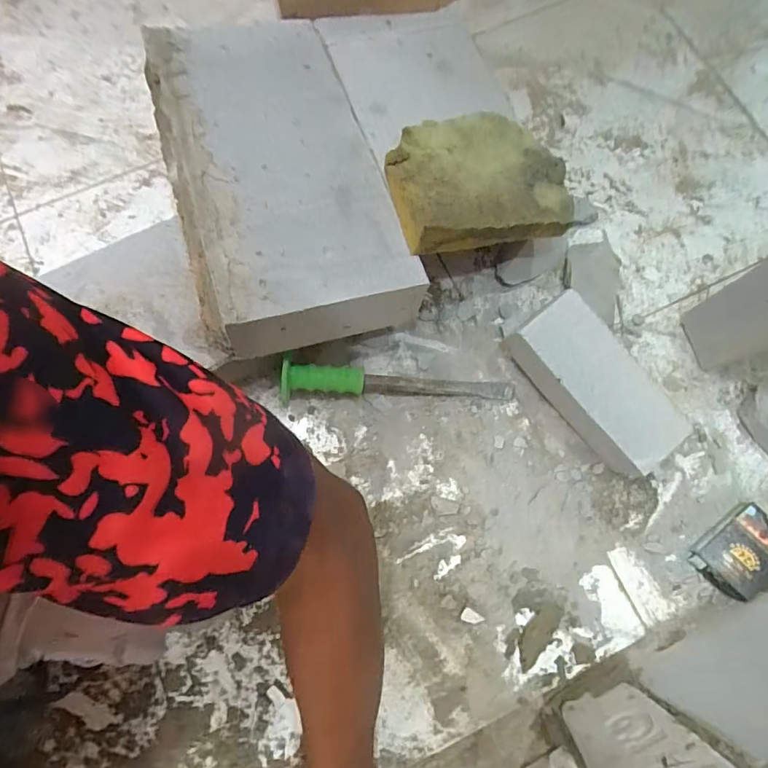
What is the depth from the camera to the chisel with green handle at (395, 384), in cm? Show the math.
Opposite edges: (278, 385), (508, 384)
Real size across the line of sight ≈ 27.6 cm
Size in the image = √((508 - 278)² + (385 - 384)²) = 230 px
Focal length ≈ 480 px
Depth = focal length · real size / size in the image = 480 · 27.6 / 230 = 57.6 cm
